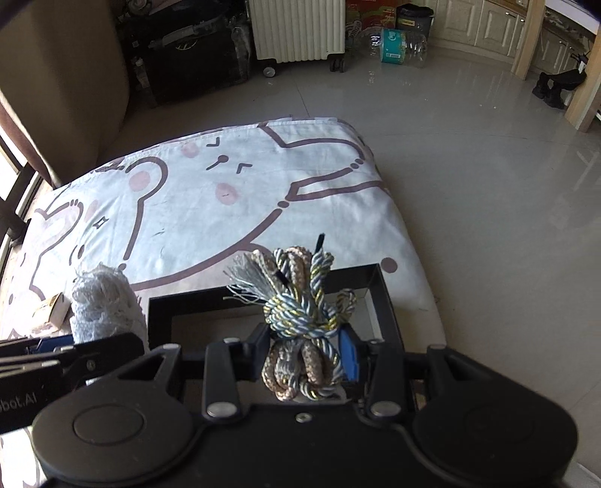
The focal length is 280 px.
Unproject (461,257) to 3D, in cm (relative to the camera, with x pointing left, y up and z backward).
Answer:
(-30.6, 0.7, -49.3)

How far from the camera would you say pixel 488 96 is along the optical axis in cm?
87.6

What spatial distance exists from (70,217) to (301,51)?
0.955 m

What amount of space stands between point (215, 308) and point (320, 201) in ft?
0.608

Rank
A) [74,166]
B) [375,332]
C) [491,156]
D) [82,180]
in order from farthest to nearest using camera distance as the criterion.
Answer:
[491,156]
[74,166]
[82,180]
[375,332]

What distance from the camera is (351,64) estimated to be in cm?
96.6

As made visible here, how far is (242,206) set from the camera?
348mm

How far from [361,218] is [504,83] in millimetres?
1524

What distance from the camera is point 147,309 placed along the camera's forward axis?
0.280 metres

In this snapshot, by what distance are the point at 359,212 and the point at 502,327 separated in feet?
1.178

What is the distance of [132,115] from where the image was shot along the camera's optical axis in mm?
873

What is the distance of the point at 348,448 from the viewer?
0.149ft

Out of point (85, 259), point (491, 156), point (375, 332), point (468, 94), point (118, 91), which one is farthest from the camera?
point (468, 94)

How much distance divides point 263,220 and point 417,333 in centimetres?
21.8

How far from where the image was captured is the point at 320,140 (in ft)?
1.341

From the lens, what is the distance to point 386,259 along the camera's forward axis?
0.303 m

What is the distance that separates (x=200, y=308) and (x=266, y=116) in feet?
2.337

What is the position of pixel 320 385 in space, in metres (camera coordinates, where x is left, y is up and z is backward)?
(-0.007, -0.060, -0.125)

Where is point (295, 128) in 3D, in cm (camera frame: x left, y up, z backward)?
(1.8, 21.6, -42.1)

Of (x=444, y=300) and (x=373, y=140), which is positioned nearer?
(x=444, y=300)

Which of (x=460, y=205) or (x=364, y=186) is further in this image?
(x=460, y=205)

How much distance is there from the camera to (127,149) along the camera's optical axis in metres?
0.748
